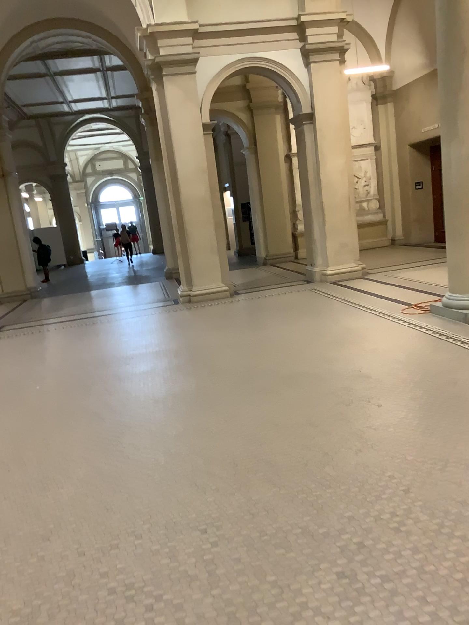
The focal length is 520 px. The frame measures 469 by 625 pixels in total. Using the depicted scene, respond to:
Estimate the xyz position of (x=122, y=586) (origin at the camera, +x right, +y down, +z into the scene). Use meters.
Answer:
(-0.48, 1.20, 2.23)

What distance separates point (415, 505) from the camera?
256cm

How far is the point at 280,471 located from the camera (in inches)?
119

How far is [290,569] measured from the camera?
2.21 m

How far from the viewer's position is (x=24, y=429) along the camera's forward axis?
4.14 meters

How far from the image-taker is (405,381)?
4238 millimetres

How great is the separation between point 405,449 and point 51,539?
6.67ft

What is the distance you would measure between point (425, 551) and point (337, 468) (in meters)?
0.79

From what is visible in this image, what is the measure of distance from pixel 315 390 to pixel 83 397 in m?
2.07

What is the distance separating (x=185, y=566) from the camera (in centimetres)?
231

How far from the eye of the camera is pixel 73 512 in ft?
9.39

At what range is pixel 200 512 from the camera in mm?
2705

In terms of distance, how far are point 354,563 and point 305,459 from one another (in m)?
0.95

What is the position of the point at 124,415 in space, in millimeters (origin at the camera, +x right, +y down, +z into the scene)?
(-877, 882, 4195)

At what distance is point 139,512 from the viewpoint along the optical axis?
2.78m

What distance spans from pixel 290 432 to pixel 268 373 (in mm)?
1293

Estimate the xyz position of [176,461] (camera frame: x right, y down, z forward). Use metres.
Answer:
(-0.36, 0.99, 3.30)
